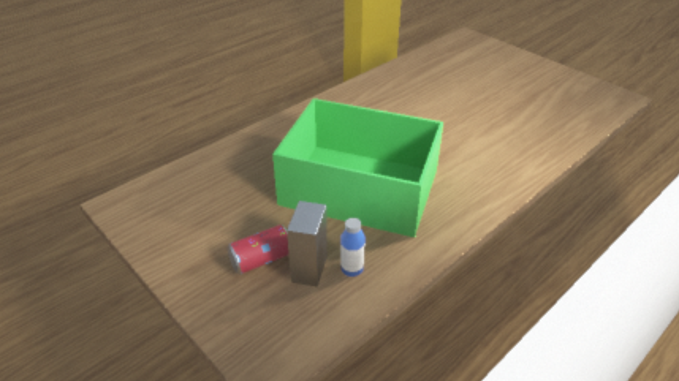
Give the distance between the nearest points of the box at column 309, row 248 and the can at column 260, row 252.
0.013 m.
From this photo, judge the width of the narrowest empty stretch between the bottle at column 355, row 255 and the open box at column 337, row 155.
0.104 m.
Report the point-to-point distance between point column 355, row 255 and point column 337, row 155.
0.406 m.
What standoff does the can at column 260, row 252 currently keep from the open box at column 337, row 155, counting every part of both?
0.103 m.
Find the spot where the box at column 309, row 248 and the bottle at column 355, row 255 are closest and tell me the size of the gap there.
0.034 m.
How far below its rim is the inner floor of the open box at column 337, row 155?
0.143 m.
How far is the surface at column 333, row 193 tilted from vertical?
0 deg.
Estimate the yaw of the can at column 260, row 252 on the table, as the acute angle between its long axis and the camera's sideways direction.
30 deg.
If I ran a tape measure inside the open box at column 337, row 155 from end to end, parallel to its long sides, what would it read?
0.315 m.
